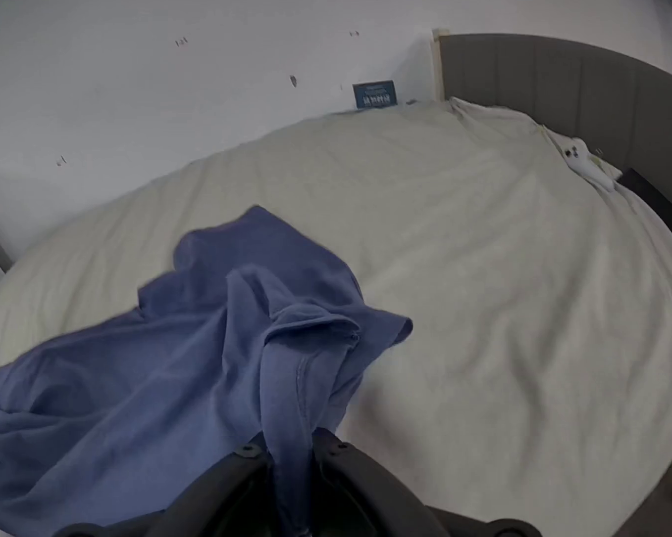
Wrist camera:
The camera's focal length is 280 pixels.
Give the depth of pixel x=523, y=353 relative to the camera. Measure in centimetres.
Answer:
around 18.9 centimetres
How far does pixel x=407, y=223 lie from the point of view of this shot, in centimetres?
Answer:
around 33.6 centimetres
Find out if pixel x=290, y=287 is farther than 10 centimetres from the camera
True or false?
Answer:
true
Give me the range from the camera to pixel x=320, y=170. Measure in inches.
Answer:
around 20.0 inches
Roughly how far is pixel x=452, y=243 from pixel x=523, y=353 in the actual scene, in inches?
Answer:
around 5.7 inches
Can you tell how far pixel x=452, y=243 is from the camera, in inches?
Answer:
around 11.8 inches
